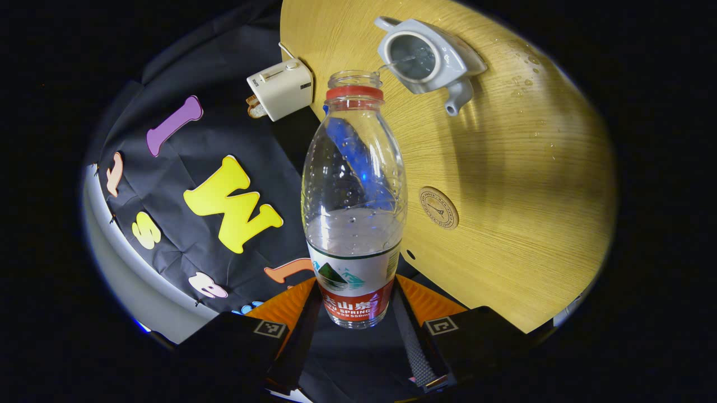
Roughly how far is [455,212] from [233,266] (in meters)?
0.857

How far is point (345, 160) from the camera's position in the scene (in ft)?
0.270

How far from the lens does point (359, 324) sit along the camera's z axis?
0.120 meters

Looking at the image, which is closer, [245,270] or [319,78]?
[319,78]

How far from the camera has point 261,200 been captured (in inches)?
23.09

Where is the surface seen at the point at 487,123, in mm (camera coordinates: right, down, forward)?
(137, -98, 131)

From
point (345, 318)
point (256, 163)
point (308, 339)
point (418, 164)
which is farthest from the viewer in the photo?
point (256, 163)

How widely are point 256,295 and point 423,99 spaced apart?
102.1 cm

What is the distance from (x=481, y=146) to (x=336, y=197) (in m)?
0.183

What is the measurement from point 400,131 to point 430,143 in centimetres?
6.4

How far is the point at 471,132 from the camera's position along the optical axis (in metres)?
0.158

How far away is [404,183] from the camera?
0.097 meters

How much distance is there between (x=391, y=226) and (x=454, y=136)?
0.177 meters

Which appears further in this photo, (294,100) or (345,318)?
(294,100)

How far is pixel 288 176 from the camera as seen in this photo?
586mm

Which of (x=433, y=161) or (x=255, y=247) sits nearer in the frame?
(x=433, y=161)

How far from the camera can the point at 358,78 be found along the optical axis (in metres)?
0.074

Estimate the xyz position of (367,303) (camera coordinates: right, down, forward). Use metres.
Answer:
(0.007, 0.076, 0.107)

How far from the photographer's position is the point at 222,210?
0.549 m

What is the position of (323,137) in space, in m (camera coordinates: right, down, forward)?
(-0.017, -0.040, 0.085)

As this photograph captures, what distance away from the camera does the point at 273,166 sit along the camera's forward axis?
562mm

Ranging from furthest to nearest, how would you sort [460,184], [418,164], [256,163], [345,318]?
[256,163] → [418,164] → [460,184] → [345,318]

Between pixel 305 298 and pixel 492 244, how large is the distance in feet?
0.908
